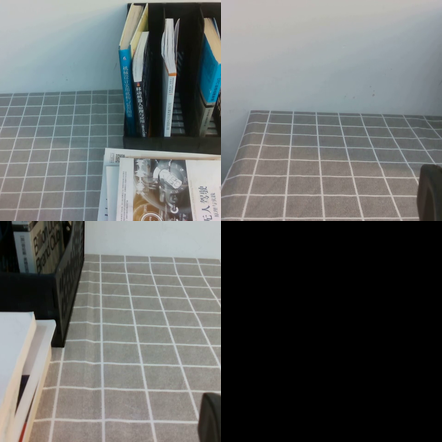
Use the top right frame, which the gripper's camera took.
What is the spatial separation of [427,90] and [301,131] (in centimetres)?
28.1

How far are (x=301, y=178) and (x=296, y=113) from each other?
7.90 inches

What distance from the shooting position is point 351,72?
54.7 centimetres

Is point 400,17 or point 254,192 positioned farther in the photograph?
point 400,17

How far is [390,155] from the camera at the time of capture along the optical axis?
46.3 centimetres

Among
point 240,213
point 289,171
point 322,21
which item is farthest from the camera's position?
point 322,21

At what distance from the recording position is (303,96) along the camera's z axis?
1.833 ft

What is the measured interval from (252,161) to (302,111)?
0.19 metres

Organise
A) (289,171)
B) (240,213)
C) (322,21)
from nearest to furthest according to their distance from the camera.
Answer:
(240,213)
(289,171)
(322,21)

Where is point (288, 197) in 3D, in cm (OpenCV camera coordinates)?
(-5.5, 11.2, 35.5)

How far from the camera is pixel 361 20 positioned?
1.647 feet

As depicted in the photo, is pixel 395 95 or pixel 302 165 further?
pixel 395 95

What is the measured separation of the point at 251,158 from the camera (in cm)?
41.9

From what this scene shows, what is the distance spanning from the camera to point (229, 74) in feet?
1.70

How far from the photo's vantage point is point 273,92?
0.55 m

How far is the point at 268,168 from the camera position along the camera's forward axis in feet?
1.32

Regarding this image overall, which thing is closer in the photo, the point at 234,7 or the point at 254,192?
the point at 254,192

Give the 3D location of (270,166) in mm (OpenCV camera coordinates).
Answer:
(-89, 82, 408)

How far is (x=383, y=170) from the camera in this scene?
425 mm

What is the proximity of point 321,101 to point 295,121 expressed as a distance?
0.235 feet

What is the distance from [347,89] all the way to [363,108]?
58mm

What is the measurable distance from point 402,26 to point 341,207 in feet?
1.13

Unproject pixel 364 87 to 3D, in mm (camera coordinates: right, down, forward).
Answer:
(67, -47, 567)
